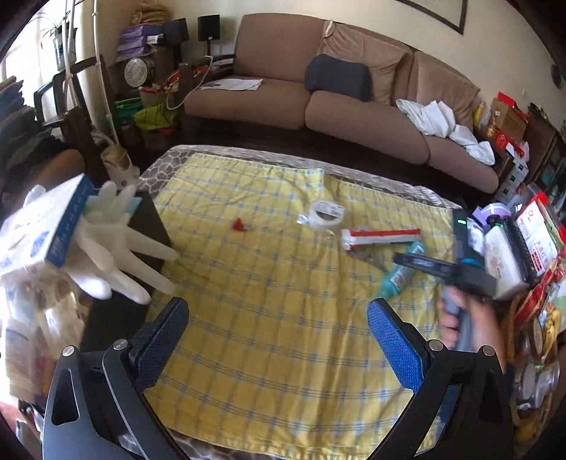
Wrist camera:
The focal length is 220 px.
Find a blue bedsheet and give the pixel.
I can't see the blue bedsheet here.
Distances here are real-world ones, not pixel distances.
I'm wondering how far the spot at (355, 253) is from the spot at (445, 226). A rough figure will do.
Estimated: 0.30 m.
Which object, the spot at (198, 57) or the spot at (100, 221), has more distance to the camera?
I'd go with the spot at (198, 57).
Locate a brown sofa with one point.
(318, 99)
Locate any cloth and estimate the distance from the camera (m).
(269, 318), 0.28 m
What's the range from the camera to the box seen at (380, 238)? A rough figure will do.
About 0.36 m.
